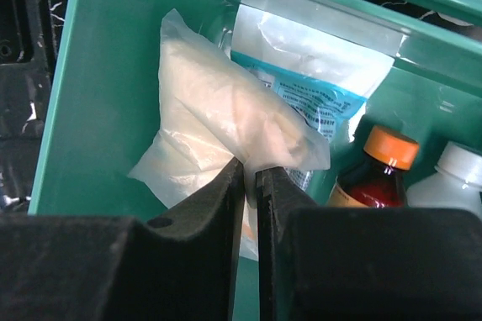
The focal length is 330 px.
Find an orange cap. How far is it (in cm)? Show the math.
Location: (391, 148)
Edge pixels: (368, 136), (414, 159)
Span in the image = √((414 − 368)² + (159 − 136)²) = 51 px
True span ≈ 2.9 cm
Depth = focal length × true span / span in the image = 330 × 2.9 / 51 = 18.8 cm
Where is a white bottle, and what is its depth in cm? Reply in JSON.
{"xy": [464, 176], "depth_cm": 18.4}
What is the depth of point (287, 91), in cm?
19.4
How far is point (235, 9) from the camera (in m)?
0.212
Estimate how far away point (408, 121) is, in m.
0.215
